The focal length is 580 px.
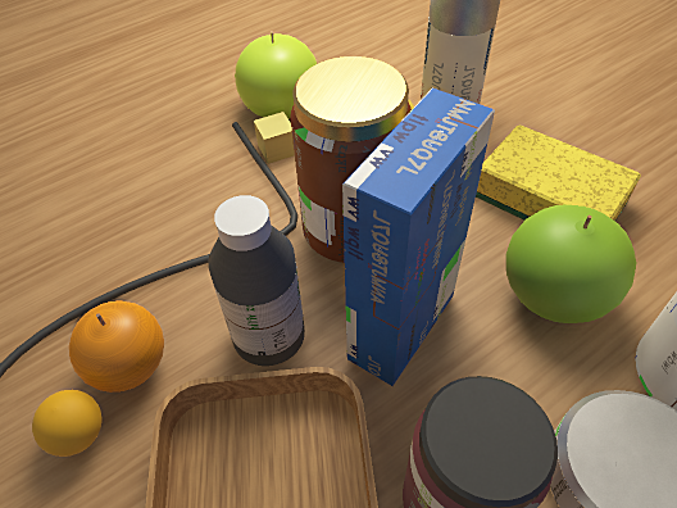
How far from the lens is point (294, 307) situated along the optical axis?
14.44 inches

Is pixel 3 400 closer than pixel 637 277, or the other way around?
pixel 3 400

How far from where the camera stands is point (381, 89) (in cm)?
36.5

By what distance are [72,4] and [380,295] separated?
2.110 ft

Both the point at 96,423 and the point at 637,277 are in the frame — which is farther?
the point at 637,277

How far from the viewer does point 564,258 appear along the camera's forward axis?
0.36 m

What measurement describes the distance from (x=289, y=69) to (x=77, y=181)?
0.713 ft

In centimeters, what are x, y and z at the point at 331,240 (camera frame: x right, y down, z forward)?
(-0.5, -1.0, 42.8)

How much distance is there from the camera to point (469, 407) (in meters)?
0.27

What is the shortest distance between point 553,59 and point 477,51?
0.18 m

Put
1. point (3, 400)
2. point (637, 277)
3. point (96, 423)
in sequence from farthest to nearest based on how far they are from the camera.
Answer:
point (637, 277), point (3, 400), point (96, 423)

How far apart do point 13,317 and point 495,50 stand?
532 mm

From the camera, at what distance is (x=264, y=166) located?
0.52 m

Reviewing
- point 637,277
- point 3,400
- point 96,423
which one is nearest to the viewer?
point 96,423

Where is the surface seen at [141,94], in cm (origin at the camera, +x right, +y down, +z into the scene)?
(-20.7, -16.8, 59.9)

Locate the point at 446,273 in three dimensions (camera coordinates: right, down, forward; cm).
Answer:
(7.0, 1.3, 37.6)

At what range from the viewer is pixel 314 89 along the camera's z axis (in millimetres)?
368

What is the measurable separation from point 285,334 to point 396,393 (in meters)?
0.08

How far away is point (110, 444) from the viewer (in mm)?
366

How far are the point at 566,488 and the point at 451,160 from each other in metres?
0.19

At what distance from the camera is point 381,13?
684 millimetres

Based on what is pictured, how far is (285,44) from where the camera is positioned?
1.699 ft
